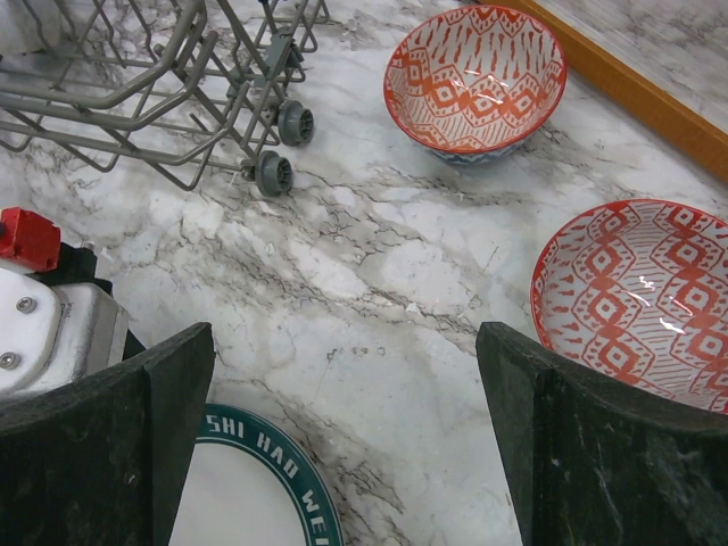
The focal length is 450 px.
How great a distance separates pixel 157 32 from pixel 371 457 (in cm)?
46.5

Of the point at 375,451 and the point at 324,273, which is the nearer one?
the point at 375,451

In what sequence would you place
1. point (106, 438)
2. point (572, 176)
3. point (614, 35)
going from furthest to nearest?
point (614, 35), point (572, 176), point (106, 438)

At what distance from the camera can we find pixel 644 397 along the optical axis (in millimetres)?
83

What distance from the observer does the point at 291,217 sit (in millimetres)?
360

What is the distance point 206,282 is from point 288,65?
178mm

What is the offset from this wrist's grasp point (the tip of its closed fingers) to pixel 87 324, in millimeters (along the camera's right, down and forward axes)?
(-90, -1, 4)

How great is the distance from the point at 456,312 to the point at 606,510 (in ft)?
0.775

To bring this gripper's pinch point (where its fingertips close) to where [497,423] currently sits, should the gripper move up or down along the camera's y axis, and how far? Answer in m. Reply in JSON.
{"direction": "down", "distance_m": 0.025}

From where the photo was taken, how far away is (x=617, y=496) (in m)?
0.070

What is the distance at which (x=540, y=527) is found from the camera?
0.326ft

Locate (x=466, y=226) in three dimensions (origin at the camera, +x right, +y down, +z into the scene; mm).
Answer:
(73, -35, 324)

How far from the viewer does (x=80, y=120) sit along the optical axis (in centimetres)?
25.1

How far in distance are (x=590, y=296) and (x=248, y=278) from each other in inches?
9.64

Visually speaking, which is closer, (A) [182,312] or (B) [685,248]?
(B) [685,248]

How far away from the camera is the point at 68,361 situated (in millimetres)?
148

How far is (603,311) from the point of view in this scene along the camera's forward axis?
278 millimetres

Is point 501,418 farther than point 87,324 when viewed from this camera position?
No

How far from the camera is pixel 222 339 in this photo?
0.342 metres

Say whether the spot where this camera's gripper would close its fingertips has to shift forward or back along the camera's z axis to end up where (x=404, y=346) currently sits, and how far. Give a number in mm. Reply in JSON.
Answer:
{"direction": "forward", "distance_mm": 160}

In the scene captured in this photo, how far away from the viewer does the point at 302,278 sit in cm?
34.2

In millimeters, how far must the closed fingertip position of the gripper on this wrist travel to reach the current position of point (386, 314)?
171

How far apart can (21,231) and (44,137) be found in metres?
0.236

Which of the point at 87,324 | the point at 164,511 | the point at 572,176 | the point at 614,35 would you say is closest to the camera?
the point at 164,511

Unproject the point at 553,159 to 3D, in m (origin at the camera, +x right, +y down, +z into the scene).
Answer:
(0.137, -0.084, 0.325)

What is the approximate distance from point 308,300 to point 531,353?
24.0 centimetres

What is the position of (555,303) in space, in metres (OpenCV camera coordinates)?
(0.116, 0.017, 0.273)
